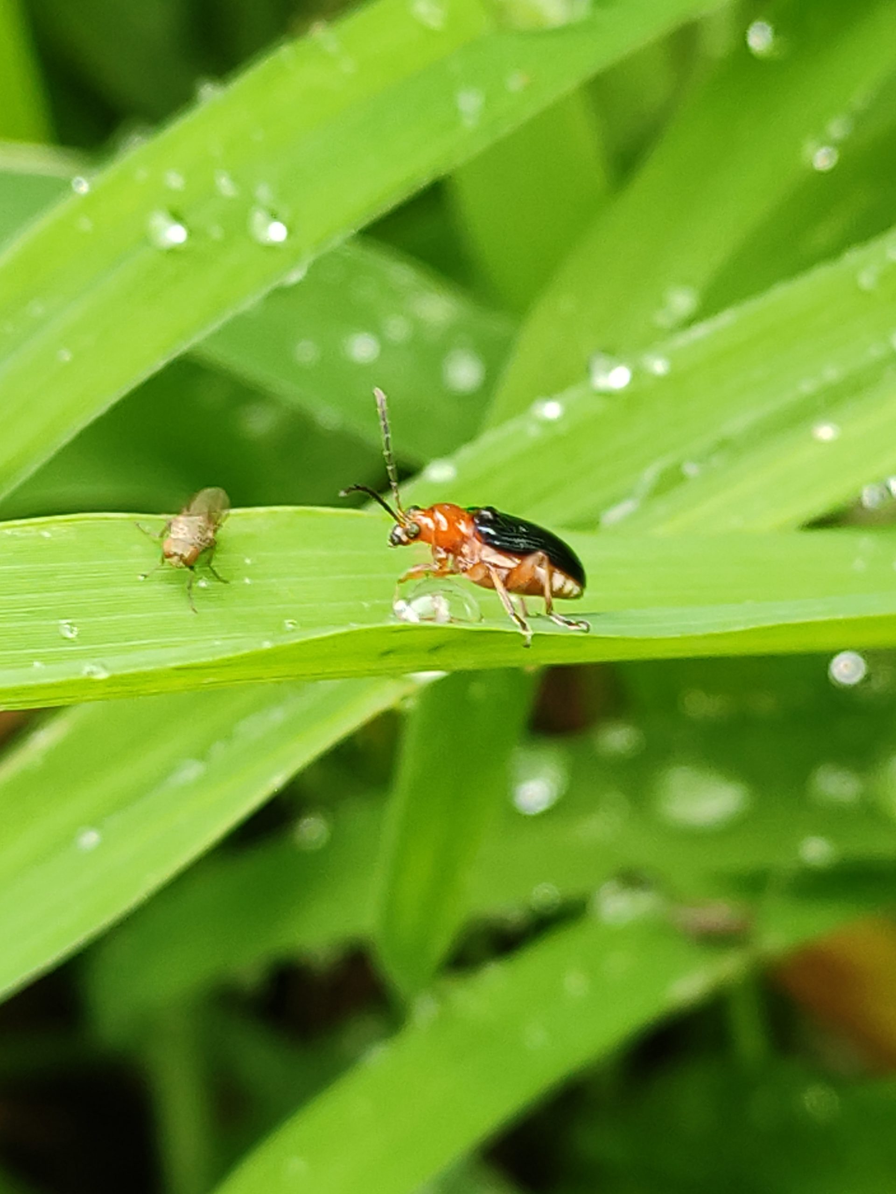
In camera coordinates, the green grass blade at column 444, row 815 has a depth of 0.061 meters.
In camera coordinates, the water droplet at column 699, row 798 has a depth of 0.068 meters.
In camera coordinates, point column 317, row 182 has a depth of 0.055 meters.
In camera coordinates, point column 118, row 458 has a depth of 0.075 meters.
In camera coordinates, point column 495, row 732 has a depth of 0.060 meters.
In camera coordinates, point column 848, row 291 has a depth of 0.057 meters.
